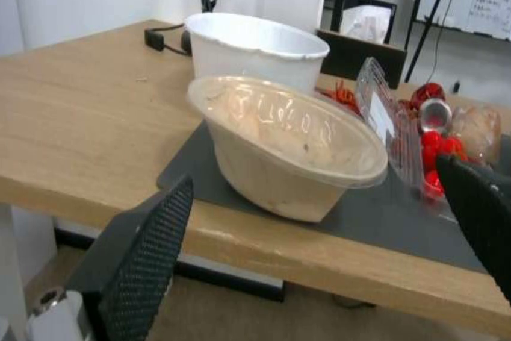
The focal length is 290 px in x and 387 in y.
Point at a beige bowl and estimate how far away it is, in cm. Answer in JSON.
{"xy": [309, 138], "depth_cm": 31.9}
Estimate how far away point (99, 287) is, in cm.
6.6
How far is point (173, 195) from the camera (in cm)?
9.8
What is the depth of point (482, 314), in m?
0.231
